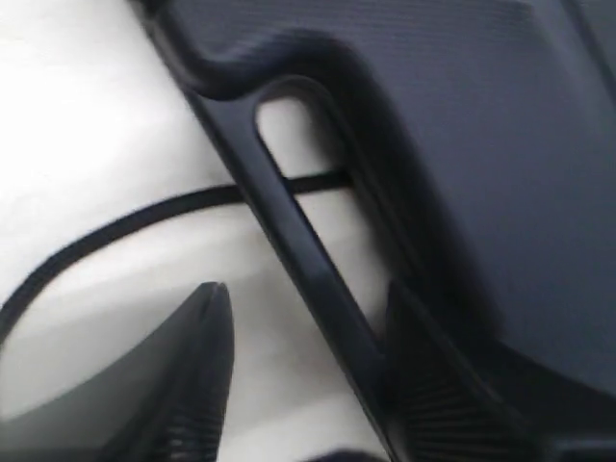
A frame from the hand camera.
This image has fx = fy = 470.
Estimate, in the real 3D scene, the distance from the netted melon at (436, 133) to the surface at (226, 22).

no netted melon visible

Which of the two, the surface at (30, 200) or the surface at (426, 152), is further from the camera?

the surface at (30, 200)

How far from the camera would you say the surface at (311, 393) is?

0.195 m

